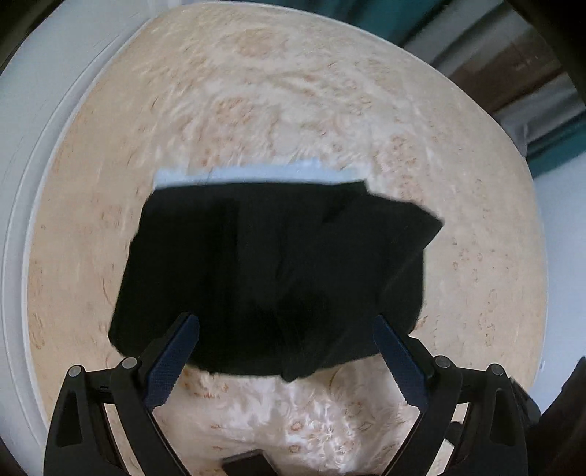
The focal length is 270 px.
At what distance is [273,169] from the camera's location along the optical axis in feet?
1.04

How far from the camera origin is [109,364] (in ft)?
0.77

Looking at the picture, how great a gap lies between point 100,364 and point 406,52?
714 millimetres

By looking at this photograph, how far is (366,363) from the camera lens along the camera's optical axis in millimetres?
300

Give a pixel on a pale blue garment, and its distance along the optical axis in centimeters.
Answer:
[256, 174], 31.2 centimeters

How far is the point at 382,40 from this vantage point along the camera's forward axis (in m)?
0.39

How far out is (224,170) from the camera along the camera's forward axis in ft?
1.00

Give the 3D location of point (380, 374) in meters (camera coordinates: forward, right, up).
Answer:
(0.301, 0.106, -0.158)

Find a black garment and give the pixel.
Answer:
(271,271)

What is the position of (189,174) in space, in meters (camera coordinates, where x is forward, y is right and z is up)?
(0.295, -0.126, 0.088)

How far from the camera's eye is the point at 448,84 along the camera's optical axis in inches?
16.17

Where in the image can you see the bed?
(256, 91)

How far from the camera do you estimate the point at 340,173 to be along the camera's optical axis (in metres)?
0.33

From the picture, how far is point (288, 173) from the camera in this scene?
1.050ft
